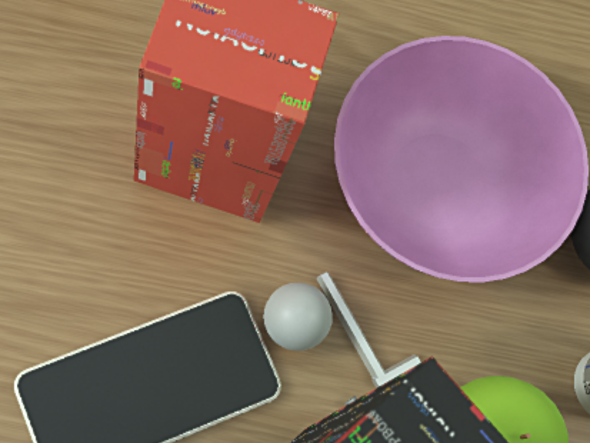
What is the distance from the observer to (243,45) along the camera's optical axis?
1.768 feet

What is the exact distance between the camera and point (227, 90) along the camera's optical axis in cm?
53.0

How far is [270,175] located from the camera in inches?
24.09

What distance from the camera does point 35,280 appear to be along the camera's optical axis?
66.5cm

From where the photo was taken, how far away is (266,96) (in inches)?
20.98

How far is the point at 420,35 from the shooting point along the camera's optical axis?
29.89 inches

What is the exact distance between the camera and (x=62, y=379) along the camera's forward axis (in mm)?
642

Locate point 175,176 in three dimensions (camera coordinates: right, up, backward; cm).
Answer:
(-7.5, 2.8, -66.2)

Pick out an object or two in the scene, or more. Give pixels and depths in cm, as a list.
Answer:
- hex key (360,337): 68.0 cm
- phone (146,387): 64.9 cm
- box (226,89): 53.1 cm

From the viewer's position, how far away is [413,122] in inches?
28.82
